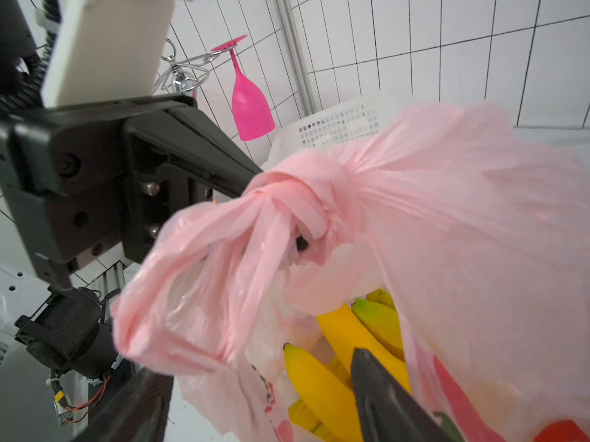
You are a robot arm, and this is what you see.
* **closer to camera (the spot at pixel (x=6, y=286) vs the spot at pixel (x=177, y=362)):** the spot at pixel (x=177, y=362)
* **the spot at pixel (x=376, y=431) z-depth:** 0.08 m
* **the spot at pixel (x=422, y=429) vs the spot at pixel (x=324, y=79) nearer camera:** the spot at pixel (x=422, y=429)
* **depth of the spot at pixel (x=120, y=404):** 0.06 m
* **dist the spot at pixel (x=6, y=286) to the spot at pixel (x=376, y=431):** 0.41 m
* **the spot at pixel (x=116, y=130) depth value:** 0.09 m
